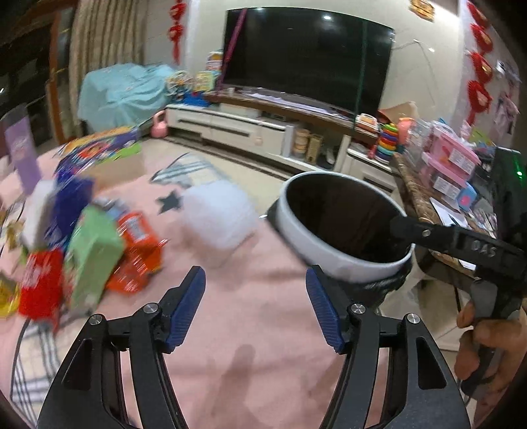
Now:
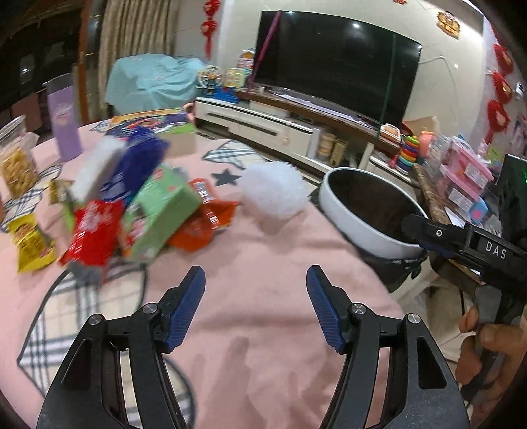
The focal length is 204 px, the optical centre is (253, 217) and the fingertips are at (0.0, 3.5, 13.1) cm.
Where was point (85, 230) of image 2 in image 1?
[27, 285]
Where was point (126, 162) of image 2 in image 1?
[57, 207]
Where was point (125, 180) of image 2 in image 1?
[59, 225]
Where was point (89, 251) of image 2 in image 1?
[35, 304]
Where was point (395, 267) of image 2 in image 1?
[370, 292]
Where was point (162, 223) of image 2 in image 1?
[90, 273]
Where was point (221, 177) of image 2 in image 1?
[167, 202]
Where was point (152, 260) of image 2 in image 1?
[94, 306]
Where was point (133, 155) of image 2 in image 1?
[61, 200]
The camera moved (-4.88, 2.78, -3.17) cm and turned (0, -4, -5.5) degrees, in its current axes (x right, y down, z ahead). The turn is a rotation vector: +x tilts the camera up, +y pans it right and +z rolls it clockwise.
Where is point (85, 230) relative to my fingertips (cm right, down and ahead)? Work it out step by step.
In image 1: (27, 285)
Lens distortion: too large to triangulate
Estimated depth ≈ 11.9 cm
Right of the camera ≈ -13.2 cm
Down from the camera ≈ 1.0 cm
From the fingertips = (right, down, depth) − fingertips = (-13.2, 1.0, 11.9) − (0.0, 3.5, 13.1) = (-13.2, -2.5, -1.2) cm
Between the fingers? no
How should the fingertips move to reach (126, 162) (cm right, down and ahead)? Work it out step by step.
In image 1: (57, 207)
Lens distortion: too large to triangulate
Estimated depth ≈ 16.5 cm
Right of the camera ≈ -12.4 cm
Down from the camera ≈ -5.3 cm
From the fingertips = (right, down, depth) − fingertips = (-12.4, -5.3, 16.5) − (0.0, 3.5, 13.1) = (-12.4, -8.8, 3.4) cm
Between the fingers? no
